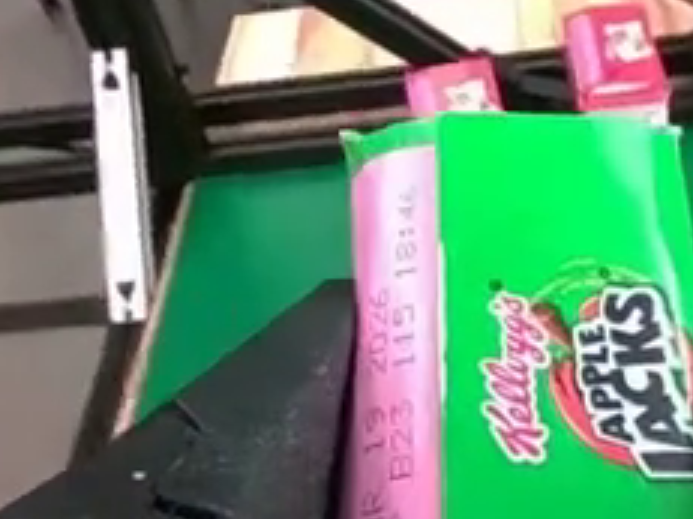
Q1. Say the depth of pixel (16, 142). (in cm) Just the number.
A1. 68.1

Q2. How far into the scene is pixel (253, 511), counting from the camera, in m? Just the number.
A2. 0.068

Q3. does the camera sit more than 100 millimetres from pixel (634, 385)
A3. No.

